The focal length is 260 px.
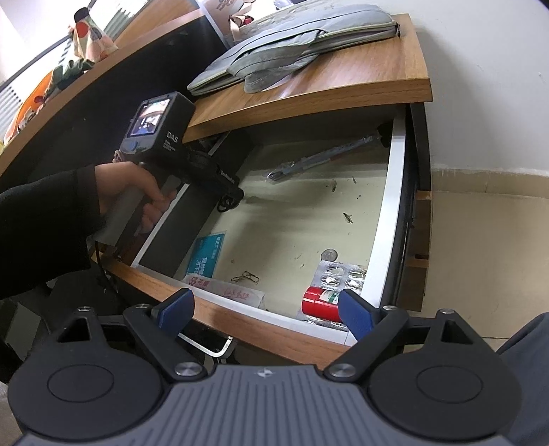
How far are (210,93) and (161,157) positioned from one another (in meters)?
0.26

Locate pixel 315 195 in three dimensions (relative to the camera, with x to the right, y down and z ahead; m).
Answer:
(0.058, -0.038, 0.363)

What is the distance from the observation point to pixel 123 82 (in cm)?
40.5

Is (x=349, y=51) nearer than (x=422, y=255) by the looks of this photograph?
Yes

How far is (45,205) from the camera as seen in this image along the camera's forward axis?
0.18 m

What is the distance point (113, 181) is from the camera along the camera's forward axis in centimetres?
23.7

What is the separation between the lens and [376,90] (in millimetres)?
204

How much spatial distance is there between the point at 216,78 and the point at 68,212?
316mm

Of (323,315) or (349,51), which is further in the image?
(349,51)

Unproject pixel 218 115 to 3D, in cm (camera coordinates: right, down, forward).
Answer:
(-7.3, -14.1, 31.8)

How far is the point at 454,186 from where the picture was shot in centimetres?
70.1

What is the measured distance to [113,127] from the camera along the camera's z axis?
0.42 meters

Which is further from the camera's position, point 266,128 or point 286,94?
point 266,128

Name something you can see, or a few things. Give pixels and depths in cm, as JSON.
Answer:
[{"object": "pale drawer floor", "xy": [291, 218], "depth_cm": 35.6}]

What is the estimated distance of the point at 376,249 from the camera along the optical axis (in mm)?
192

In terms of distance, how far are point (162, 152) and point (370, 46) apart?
29.2 cm

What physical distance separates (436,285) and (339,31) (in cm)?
62.8

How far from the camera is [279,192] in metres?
0.40
